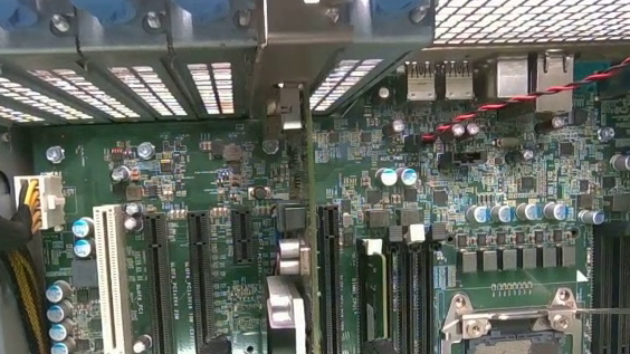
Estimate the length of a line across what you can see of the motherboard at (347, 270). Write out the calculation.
Actual span ≈ 27.4 cm
Endpoints: (46, 296), (595, 250)
Span in pixels = √((595 − 46)² + (296 − 250)²) = 551 px
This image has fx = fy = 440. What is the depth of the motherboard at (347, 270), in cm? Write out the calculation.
Distance from the camera = focal length × actual span ÷ span in pixels = 440 × 27.4 ÷ 551 = 21.9 cm
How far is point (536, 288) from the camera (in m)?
0.224
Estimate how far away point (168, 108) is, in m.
0.175
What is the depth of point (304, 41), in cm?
10.0
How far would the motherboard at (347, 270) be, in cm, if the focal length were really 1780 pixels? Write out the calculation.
Distance from the camera = focal length × actual span ÷ span in pixels = 1780 × 27.4 ÷ 551 = 88.5 cm
